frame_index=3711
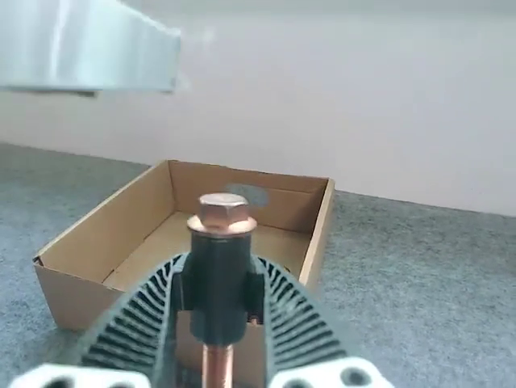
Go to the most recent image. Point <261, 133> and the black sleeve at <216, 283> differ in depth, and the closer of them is the black sleeve at <216, 283>.
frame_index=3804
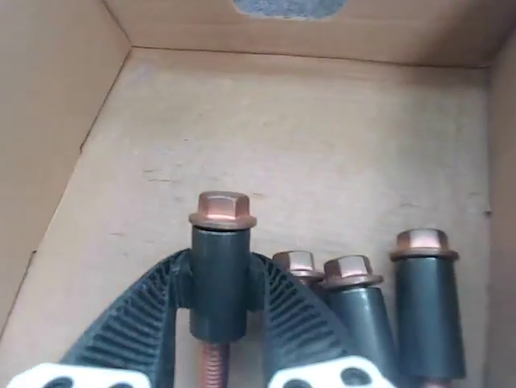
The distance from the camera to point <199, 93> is 7.9in.
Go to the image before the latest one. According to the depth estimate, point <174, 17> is 17.2in from the camera.
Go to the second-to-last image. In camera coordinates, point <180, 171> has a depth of 16.1in.
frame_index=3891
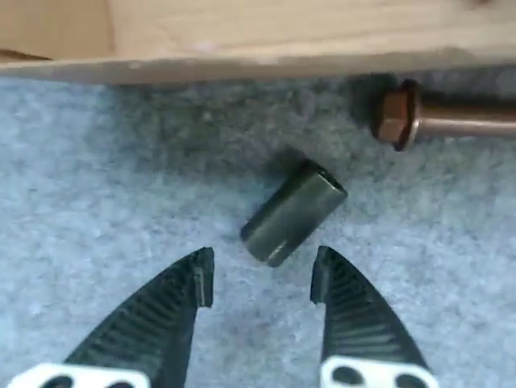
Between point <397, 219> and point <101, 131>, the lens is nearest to point <397, 219>.
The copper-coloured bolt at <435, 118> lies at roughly 4.7in from the camera.
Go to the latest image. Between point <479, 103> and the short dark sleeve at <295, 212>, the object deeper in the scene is the short dark sleeve at <295, 212>.
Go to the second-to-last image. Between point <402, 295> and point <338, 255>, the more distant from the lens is point <338, 255>.
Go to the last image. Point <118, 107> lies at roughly 6.4in from the camera.
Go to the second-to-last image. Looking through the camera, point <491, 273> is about 5.5in away.
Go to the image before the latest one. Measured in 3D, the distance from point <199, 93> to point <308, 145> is 2.7in.
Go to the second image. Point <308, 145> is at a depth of 6.9in.
